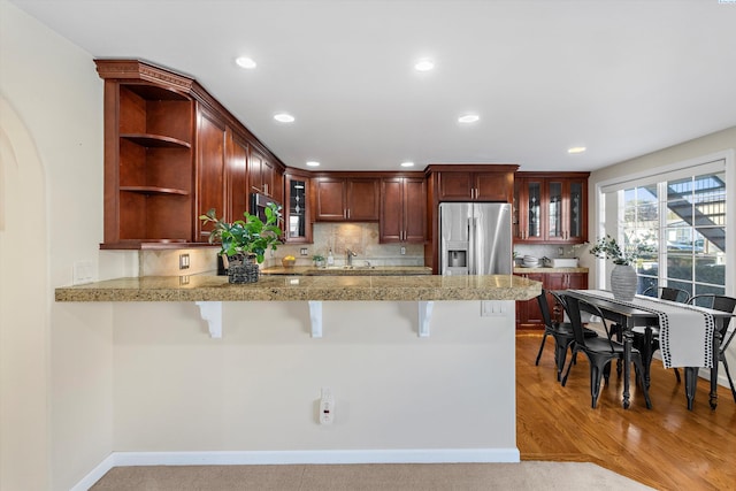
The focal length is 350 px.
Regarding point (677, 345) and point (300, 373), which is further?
point (677, 345)

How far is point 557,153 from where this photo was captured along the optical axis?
4.07 m

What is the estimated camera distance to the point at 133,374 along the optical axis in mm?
2020

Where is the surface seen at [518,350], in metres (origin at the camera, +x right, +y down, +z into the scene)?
(1.82, 1.27, 4.31)

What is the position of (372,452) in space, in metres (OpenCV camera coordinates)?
(0.02, 1.19, 2.04)

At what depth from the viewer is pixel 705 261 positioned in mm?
3566

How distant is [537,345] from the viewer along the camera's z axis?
451 centimetres

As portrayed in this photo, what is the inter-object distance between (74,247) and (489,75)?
2452 mm

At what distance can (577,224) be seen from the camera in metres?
5.27

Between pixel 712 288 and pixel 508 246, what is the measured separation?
1.96m

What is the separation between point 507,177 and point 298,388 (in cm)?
385

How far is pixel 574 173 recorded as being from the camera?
204 inches

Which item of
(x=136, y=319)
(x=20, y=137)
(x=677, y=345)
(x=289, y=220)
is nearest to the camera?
(x=20, y=137)

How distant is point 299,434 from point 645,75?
2948mm

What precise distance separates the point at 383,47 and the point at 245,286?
54.6 inches

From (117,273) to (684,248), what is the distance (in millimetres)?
5167

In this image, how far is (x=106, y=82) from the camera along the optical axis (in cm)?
198

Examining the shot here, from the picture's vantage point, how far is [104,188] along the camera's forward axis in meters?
1.96

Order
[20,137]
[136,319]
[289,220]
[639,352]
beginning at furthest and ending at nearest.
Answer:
[289,220]
[639,352]
[136,319]
[20,137]

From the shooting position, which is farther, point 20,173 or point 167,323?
point 167,323

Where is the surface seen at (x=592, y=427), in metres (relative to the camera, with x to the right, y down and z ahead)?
(1.58, 1.28, 2.50)

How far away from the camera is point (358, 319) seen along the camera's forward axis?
203 centimetres

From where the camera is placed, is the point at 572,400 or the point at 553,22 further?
the point at 572,400
